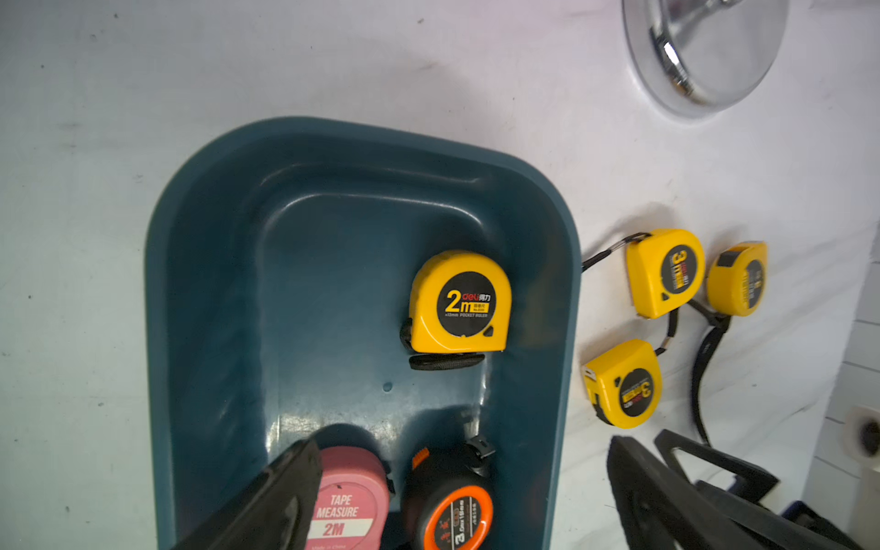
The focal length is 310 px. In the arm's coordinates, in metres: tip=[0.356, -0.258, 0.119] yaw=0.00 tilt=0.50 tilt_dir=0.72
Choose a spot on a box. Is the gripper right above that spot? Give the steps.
Box: pixel (214, 294)
Where the gripper would land: (391, 342)
Error right in the image ~ -0.075 m
Error up in the image ~ 0.039 m
Image right, in the arm's axes = (cos(yaw), sin(yaw)) = (cos(0.00), sin(0.00)) = (1.000, 0.000)
Image up, in the arm's axes = (-sin(yaw), cos(yaw)) = (0.000, 1.000)
Move = error right * image right + error up * image up = -0.075 * (1.000, 0.000) + 0.039 * (0.000, 1.000) = (-0.075, 0.039) m
New position = tip + move = (0.356, -0.258) + (-0.075, 0.039) = (0.281, -0.219) m
Distance to move = sqrt((-0.075)**2 + 0.039**2) = 0.085 m
Lined up (within 0.02 m)? 0.085 >= 0.02, so no
